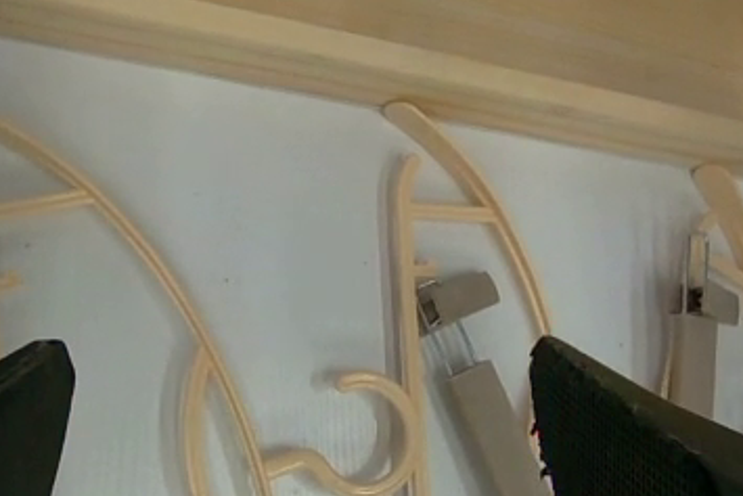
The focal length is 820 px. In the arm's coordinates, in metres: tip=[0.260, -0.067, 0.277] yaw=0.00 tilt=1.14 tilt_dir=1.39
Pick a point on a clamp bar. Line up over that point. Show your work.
Clamp bar: at (497, 444)
Going straight down, the gripper lands at: (103, 414)
Error right in the image ≈ 0.206 m
Error up in the image ≈ -0.014 m
Image right, in the arm's axes = (cos(yaw), sin(yaw)) = (cos(0.00), sin(0.00)) = (1.000, 0.000)
Image up, in the arm's axes = (-sin(yaw), cos(yaw)) = (0.000, 1.000)
Move = error right × image right + error up × image up = 0.206 × (1.000, 0.000) + (-0.014) × (0.000, 1.000) = (0.206, -0.014) m
Target = tip + move = (0.260, -0.067) + (0.206, -0.014) = (0.466, -0.081) m
Length of the move = √(0.206² + (-0.014)²) = 0.206 m
Lined up before the move (within 0.02 m)? 0.206 ≥ 0.02, so no
